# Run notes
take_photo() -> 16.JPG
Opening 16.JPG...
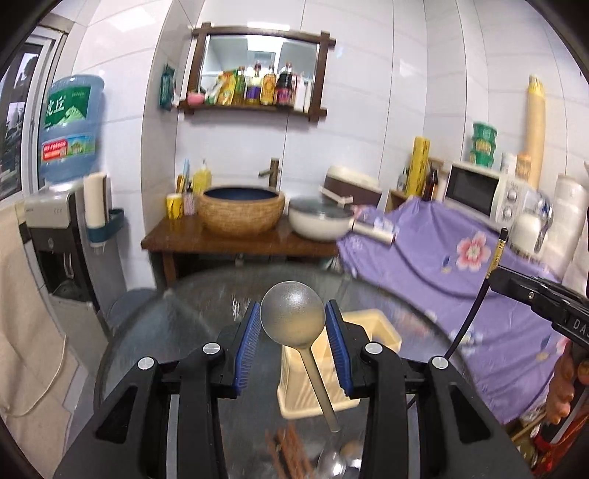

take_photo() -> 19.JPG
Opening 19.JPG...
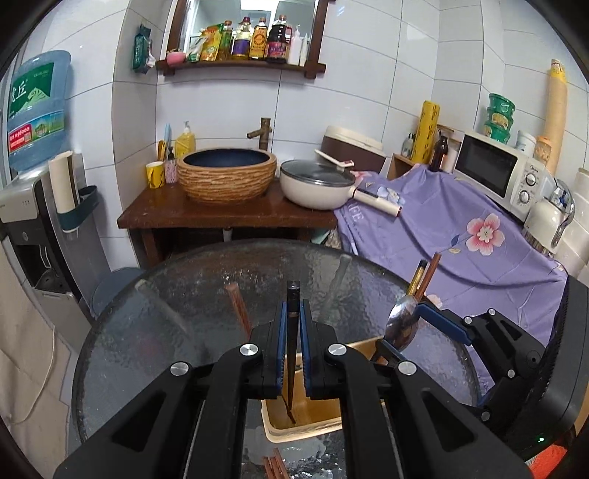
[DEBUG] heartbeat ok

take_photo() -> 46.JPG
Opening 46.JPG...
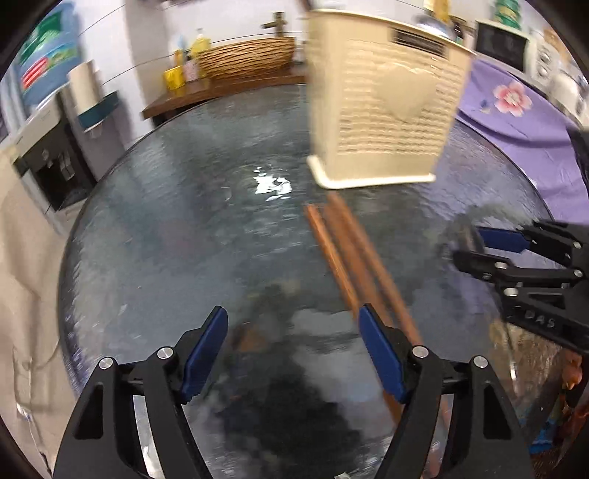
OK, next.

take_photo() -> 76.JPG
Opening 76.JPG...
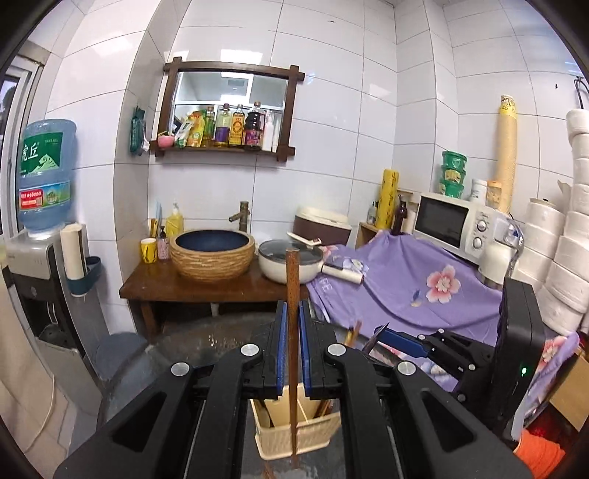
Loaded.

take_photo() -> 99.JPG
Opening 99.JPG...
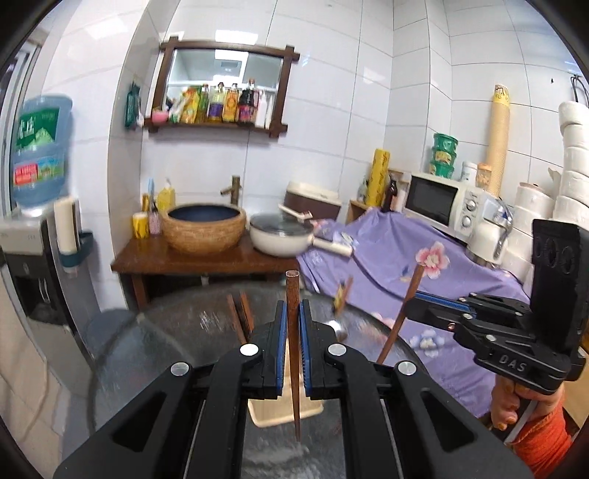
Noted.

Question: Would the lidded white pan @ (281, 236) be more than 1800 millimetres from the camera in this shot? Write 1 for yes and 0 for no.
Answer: 0

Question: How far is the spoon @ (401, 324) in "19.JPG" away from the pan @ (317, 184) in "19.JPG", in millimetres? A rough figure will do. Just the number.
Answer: 607

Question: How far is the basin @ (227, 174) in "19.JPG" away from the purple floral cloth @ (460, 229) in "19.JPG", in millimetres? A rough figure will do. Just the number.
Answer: 863

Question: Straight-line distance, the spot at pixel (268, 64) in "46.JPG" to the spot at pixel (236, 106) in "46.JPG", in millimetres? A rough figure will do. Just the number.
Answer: 386

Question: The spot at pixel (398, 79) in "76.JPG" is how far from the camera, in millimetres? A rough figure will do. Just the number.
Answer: 1150

